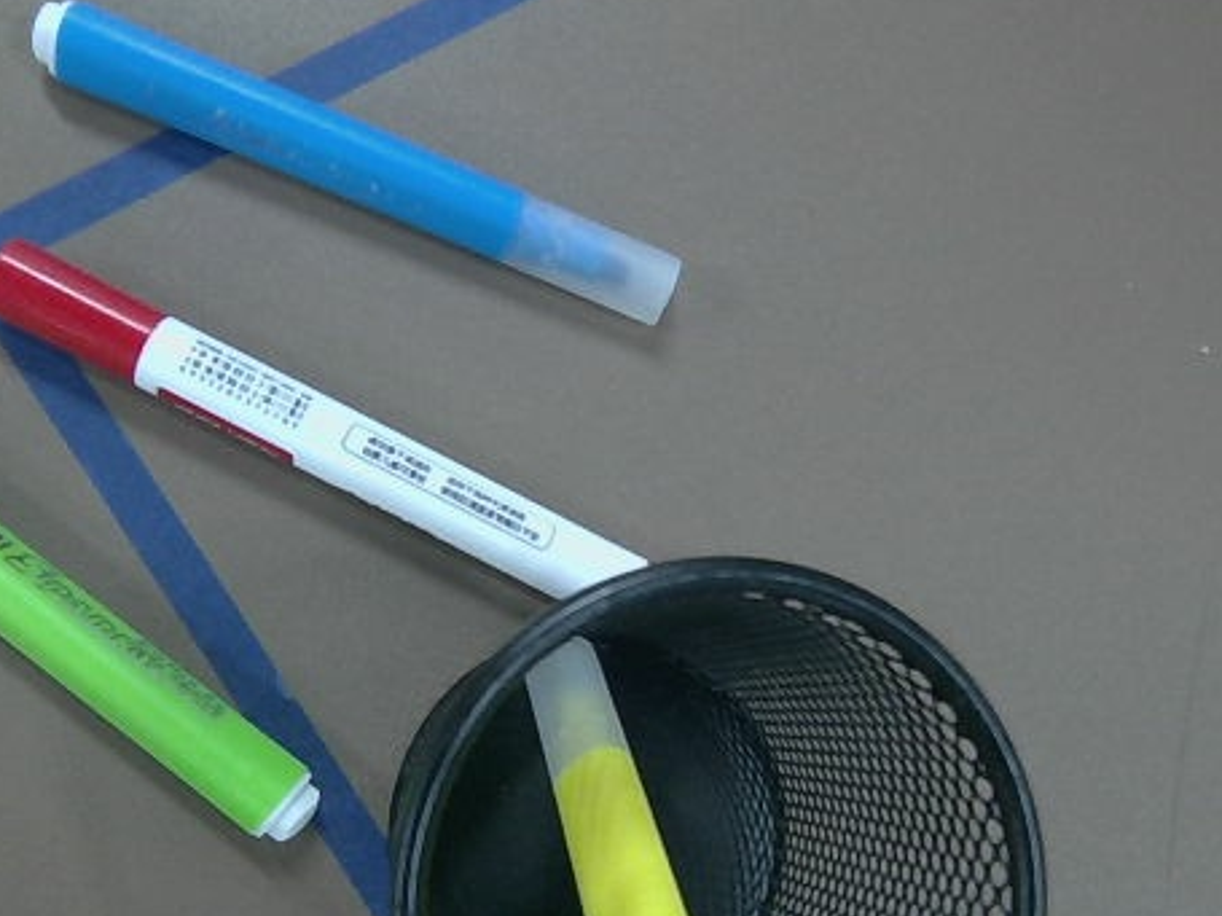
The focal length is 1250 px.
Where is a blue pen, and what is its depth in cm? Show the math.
Location: (98, 52)
Edge pixels: (36, 26), (671, 297)
Apparent span = √((671 - 36)² + (297 - 26)²) = 690 px
Physical span ≈ 13.2 cm
Depth = focal length × physical span / apparent span = 1250 × 13.2 / 690 = 23.9 cm
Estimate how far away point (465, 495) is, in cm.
24.2
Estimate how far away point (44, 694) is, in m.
0.24
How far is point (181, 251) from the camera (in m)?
0.25
